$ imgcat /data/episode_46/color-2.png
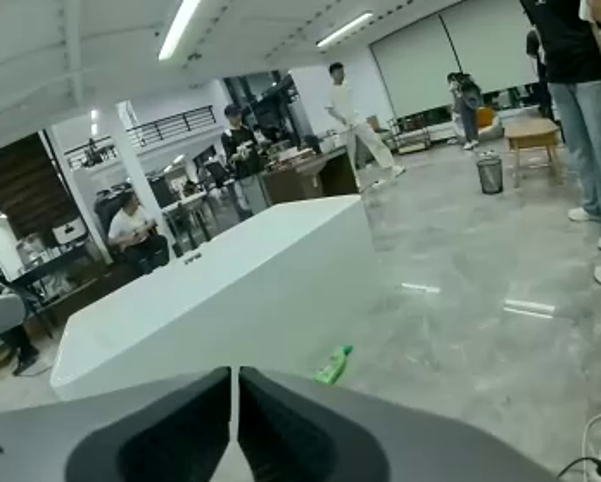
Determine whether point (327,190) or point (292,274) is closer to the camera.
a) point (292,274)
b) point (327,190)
a
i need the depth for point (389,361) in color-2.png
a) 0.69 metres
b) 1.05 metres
b
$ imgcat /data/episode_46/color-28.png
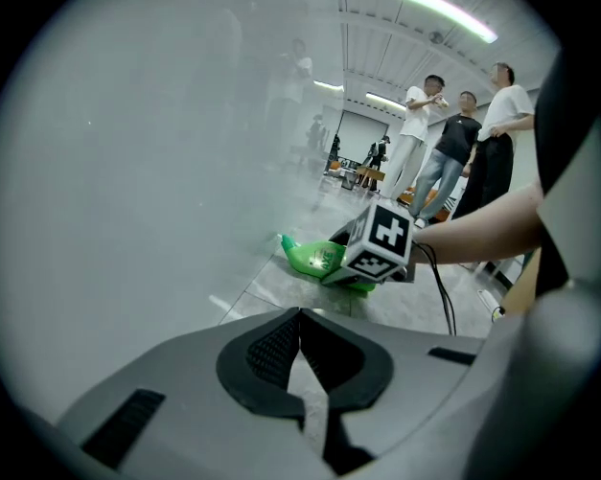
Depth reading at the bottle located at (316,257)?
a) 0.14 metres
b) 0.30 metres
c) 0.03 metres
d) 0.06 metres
b
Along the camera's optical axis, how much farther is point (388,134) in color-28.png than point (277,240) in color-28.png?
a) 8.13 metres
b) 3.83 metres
b
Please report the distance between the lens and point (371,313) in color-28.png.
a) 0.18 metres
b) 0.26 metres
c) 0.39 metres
b
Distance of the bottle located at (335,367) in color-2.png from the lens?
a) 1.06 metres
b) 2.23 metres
a
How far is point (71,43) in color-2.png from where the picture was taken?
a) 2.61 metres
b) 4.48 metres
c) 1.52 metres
c
